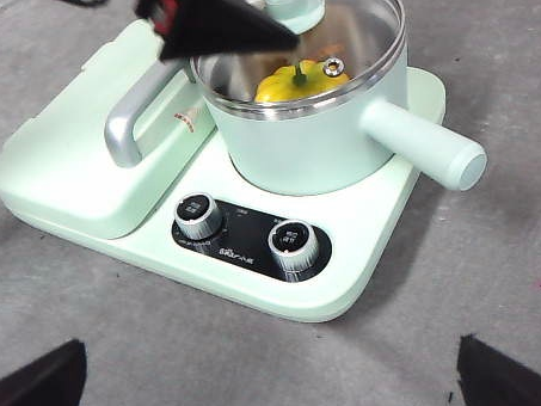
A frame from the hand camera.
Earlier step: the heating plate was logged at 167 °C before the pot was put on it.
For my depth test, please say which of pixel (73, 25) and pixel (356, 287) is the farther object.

That would be pixel (73, 25).

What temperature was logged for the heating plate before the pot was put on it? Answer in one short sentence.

The heating plate was logged at 167 °C.

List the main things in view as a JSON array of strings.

["pot", "yellow pumpkin-shaped object", "cooking appliance", "control knobs", "lid with a silver handle", "grey surface", "black gripper parts"]

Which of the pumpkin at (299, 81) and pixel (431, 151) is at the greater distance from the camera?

The pumpkin at (299, 81) is deeper.

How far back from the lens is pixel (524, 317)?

Roughly 0.372 metres.

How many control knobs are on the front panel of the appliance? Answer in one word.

Two

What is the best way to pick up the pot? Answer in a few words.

Grip its side handle, keeping it level.

